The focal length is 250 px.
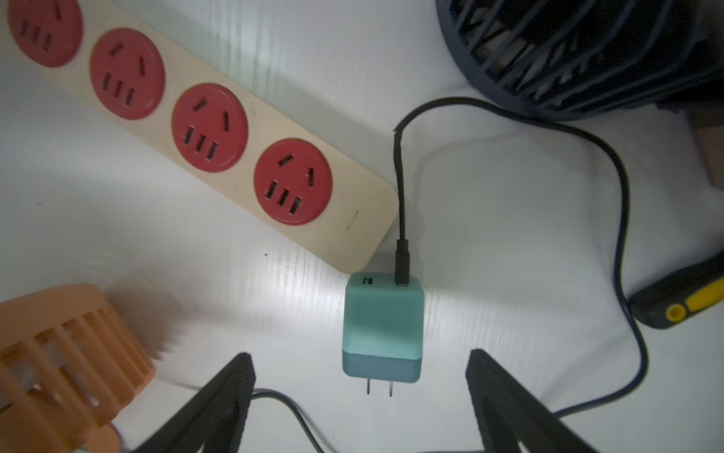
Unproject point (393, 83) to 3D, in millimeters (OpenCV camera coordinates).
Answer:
(19, -69, 135)

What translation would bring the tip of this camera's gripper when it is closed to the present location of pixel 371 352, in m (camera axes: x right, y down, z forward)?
(0.005, 0.008, 0.028)

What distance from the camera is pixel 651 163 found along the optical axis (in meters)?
0.131

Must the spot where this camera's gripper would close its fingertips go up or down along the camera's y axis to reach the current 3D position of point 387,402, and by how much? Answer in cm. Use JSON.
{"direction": "down", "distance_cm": 5.7}

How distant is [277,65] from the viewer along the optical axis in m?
0.138

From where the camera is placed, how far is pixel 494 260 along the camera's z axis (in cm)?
14.5

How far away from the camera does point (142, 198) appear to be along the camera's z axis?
0.517ft

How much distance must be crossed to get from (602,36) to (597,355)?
0.515ft

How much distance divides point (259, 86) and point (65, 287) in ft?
0.451

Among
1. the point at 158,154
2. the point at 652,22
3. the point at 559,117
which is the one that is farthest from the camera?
the point at 158,154

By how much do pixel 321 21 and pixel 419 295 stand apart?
5.55 inches

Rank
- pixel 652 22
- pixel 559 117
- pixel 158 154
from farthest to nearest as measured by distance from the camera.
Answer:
pixel 158 154 → pixel 559 117 → pixel 652 22

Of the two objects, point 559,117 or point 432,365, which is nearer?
point 559,117

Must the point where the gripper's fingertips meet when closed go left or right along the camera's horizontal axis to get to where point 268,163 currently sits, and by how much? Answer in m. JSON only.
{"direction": "left", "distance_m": 0.043}

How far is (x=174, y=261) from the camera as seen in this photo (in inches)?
6.35

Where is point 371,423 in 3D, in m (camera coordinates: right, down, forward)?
(0.009, 0.122, 0.165)

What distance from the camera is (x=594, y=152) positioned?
13.3 cm

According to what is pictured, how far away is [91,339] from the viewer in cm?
12.3

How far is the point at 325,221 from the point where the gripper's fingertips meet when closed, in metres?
0.059

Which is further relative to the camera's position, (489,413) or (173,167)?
(173,167)

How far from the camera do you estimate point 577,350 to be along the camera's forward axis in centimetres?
14.8

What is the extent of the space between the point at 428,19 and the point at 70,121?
218 millimetres

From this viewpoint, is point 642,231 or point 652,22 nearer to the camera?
point 652,22

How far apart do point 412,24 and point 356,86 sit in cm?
4.0

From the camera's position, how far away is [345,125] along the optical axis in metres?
0.140

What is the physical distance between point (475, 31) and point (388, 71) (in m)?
0.043

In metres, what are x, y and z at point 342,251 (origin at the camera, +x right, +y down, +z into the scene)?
(-0.008, 0.013, 0.124)
